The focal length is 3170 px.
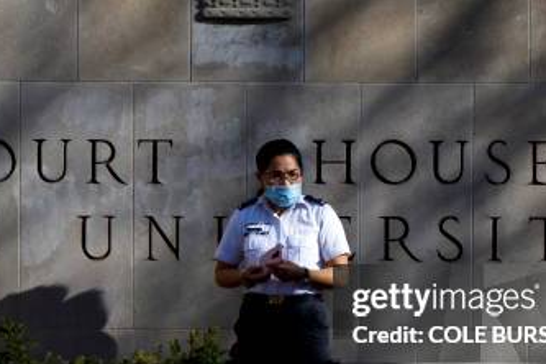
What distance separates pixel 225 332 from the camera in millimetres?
20524

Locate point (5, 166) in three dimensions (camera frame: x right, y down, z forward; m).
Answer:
(-1.73, -0.10, 20.52)

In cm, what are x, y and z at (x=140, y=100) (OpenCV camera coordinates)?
(-86, -53, 2050)

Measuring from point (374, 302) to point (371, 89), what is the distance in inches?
55.3

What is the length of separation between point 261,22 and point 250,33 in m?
0.11

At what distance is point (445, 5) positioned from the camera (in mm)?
20613

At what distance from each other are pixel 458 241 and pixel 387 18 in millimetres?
1524

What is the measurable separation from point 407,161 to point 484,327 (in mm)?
1202

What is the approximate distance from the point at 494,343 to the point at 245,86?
2.34 metres

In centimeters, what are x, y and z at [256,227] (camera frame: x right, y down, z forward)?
(-9, 26, 1822)

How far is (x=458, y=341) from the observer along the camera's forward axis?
815 inches

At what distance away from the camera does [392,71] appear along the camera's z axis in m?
20.6

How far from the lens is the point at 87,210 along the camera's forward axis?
2049 centimetres

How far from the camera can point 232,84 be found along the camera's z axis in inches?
808

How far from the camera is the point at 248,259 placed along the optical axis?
1815cm

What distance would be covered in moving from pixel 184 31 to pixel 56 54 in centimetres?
84

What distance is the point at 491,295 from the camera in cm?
2071

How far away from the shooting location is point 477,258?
20.7 meters
